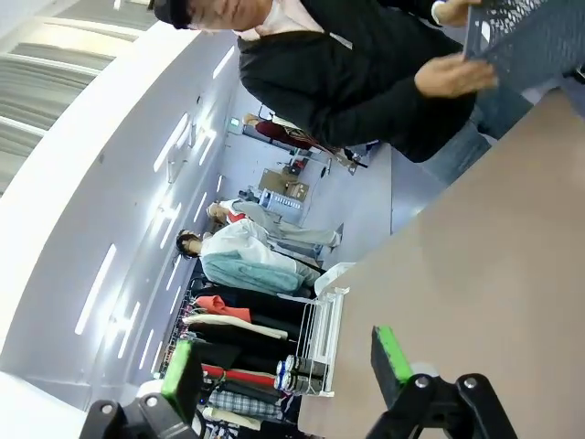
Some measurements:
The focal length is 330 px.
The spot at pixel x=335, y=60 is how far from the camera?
702 mm.
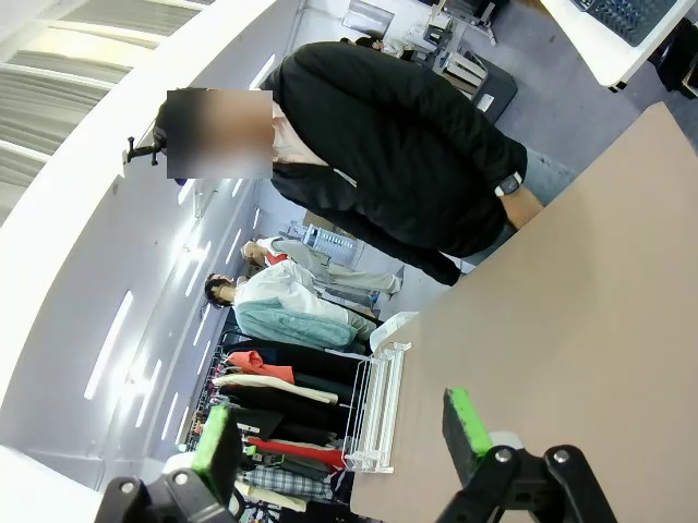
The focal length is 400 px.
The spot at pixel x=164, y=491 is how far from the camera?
90 mm.
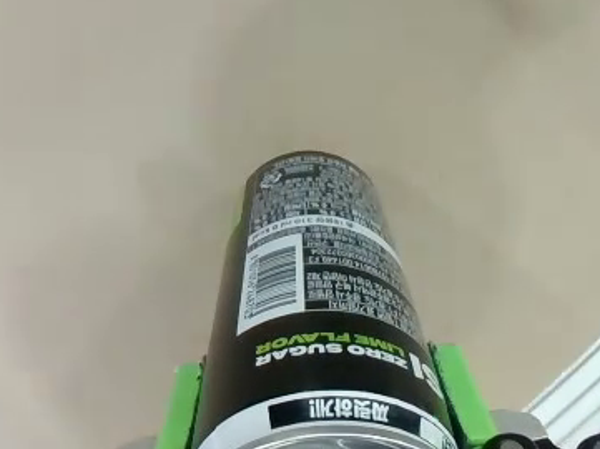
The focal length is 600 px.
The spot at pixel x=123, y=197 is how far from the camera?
250 mm.
